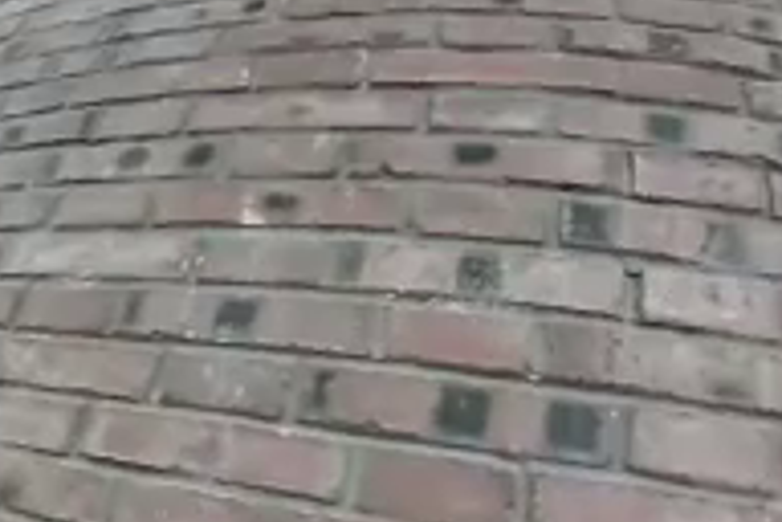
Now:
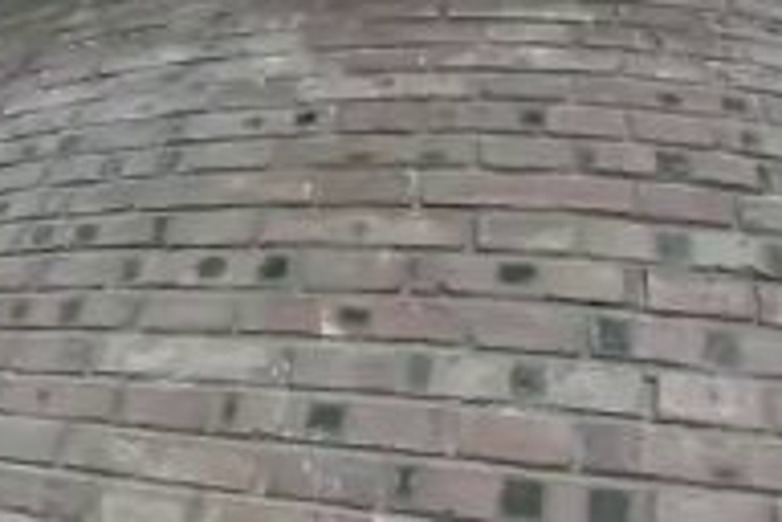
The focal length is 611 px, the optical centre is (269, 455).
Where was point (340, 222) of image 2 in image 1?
[276, 105]
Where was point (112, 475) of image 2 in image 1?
[3, 383]
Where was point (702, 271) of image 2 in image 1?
[702, 156]
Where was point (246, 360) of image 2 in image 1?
[156, 255]
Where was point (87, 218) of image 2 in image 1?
[18, 119]
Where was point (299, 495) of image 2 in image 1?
[197, 403]
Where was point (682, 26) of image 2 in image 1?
out of view
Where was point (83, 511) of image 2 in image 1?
out of view
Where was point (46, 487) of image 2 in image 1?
out of view
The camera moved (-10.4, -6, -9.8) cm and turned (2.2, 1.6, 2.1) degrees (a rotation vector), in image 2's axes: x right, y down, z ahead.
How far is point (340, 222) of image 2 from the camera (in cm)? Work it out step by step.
Match in image 1: (276, 105)
Lens distortion: too large to triangulate
Estimated depth ≈ 68.4 cm
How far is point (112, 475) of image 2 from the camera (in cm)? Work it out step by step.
Match in image 1: (3, 383)
Lens distortion: too large to triangulate
Estimated depth ≈ 66.1 cm
